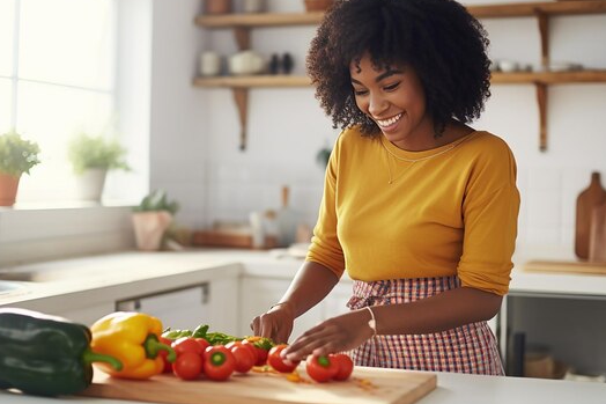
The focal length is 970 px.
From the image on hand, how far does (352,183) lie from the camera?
2.17m

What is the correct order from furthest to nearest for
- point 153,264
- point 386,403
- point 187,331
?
point 153,264 > point 187,331 > point 386,403

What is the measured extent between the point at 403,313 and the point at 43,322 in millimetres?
681

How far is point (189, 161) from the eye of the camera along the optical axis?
454cm

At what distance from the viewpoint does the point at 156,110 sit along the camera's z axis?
4.29 metres

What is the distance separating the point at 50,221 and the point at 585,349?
2.16 meters

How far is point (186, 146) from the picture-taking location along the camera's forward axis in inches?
178

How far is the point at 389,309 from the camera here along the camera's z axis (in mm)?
1890

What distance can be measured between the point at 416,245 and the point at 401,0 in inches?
20.1

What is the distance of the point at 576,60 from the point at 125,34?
194cm

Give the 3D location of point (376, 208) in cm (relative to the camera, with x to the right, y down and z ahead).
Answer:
(16, 1, 209)

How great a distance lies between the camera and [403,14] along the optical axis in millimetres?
1981

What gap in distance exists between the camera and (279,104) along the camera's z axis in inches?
179

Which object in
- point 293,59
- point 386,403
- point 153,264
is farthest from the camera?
point 293,59

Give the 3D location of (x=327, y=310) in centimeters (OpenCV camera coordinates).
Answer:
(9, 41, 364)

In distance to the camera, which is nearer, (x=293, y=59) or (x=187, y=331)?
(x=187, y=331)

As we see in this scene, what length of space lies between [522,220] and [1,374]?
2872 mm

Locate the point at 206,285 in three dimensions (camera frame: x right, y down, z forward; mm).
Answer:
(-356, 307, 3592)

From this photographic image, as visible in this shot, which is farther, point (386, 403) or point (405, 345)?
point (405, 345)

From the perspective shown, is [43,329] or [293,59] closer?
[43,329]

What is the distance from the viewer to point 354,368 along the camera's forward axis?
184 cm

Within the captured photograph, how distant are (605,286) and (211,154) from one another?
2069 millimetres

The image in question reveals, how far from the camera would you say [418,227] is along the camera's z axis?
2.02 meters
